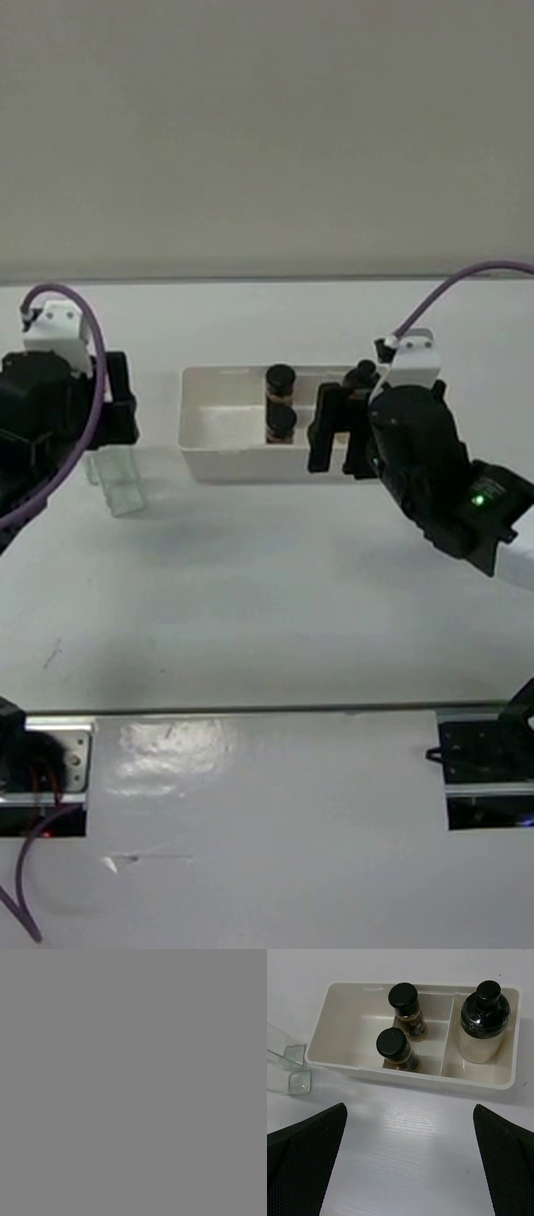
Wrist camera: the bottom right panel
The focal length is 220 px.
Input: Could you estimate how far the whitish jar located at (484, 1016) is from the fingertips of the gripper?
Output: approximately 6.3 in
